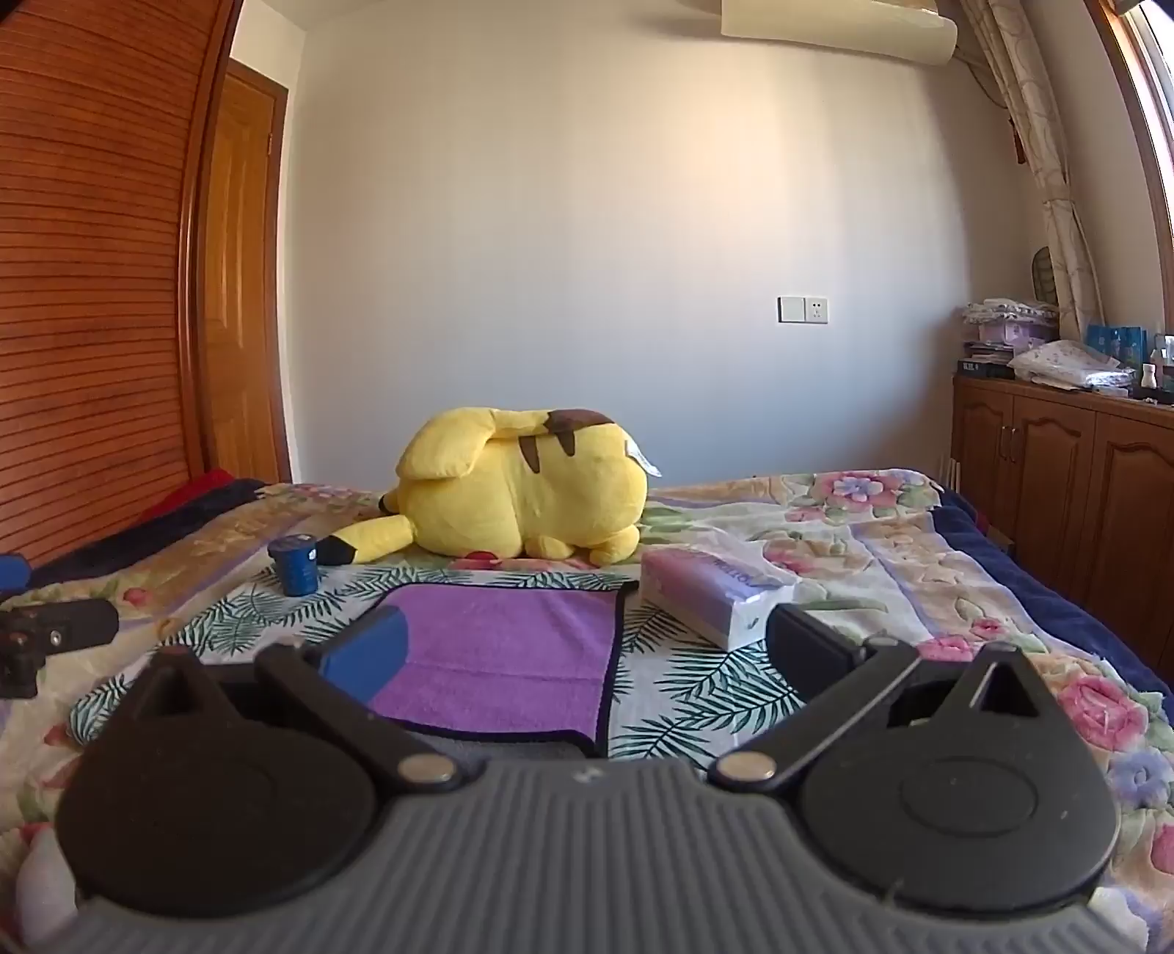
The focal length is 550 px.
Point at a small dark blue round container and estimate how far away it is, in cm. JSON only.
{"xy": [295, 555], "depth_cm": 59.0}
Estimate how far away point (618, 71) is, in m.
1.48
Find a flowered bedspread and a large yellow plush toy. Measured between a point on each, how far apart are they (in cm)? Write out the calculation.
Flowered bedspread: pixel (858, 538), depth ≈ 78.3 cm
Large yellow plush toy: pixel (544, 485), depth ≈ 77.4 cm
Offset across the image ≈ 49.6 cm
Depth offset = 78.3 - 77.4 = 0.9 cm
Straight-line distance = sqrt(offset across the image^2 + depth offset^2) = sqrt(49.6^2 + 0.9^2) = 49.6 cm
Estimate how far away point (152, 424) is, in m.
0.78
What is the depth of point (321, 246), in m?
1.74
